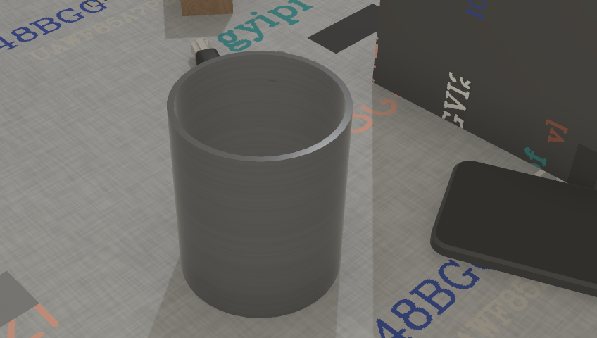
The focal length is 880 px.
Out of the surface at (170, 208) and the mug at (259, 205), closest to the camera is the mug at (259, 205).
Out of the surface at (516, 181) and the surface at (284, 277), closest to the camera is the surface at (284, 277).
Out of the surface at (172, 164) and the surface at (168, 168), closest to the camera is the surface at (172, 164).
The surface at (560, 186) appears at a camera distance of 18.2 in.
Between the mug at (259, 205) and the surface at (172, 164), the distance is 1.8 in.
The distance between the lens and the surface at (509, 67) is 18.3 in.
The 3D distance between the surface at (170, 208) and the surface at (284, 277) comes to 3.7 in.
